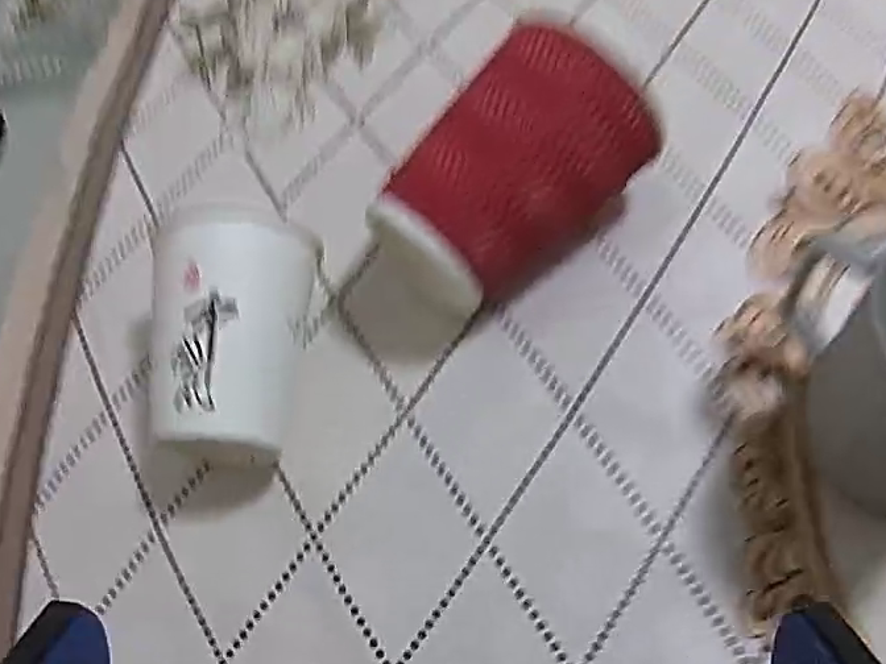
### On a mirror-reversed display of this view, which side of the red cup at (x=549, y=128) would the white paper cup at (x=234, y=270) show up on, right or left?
right

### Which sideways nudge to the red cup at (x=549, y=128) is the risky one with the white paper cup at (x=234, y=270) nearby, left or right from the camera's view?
left

